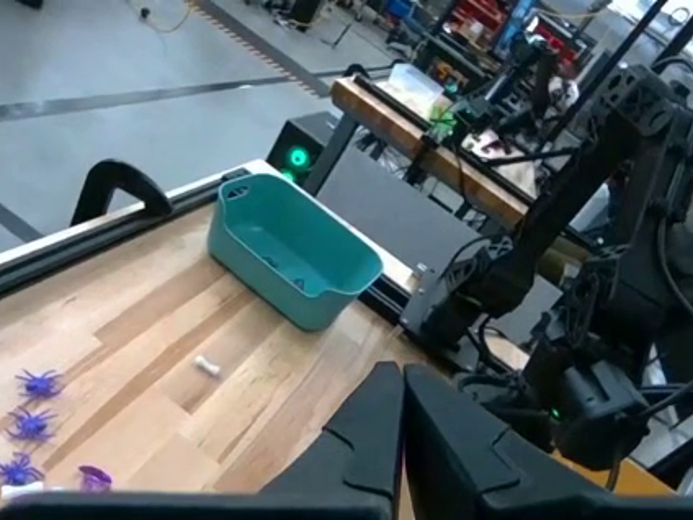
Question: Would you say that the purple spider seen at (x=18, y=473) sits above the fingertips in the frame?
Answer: No.

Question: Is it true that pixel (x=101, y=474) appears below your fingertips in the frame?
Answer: Yes.

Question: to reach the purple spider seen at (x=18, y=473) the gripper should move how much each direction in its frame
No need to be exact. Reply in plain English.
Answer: The displacement from the fingertips to the purple spider seen at (x=18, y=473) in the end-effector frame is 24 cm left, 18 cm down and 19 cm forward.

